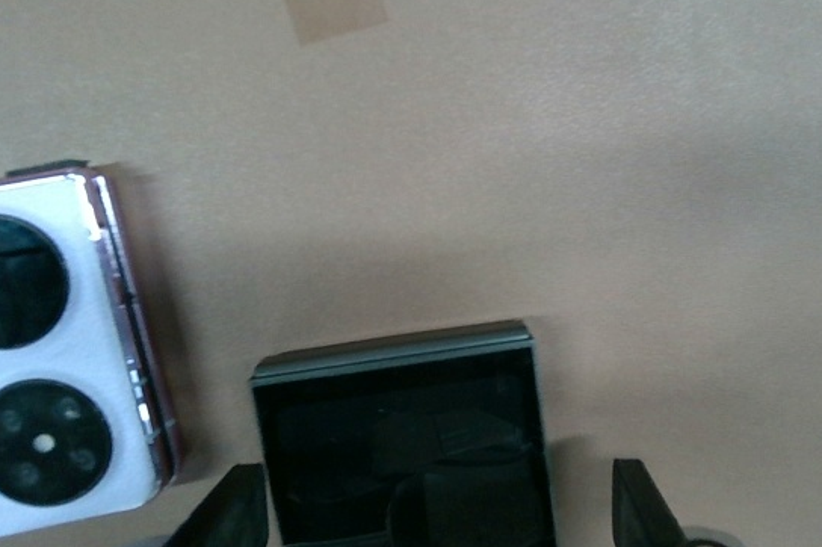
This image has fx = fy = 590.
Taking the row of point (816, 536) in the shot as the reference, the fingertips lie above it.
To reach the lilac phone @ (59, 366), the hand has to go left.
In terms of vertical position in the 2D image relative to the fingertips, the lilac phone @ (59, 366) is further up.
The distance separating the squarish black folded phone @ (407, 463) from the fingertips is 0.02m.
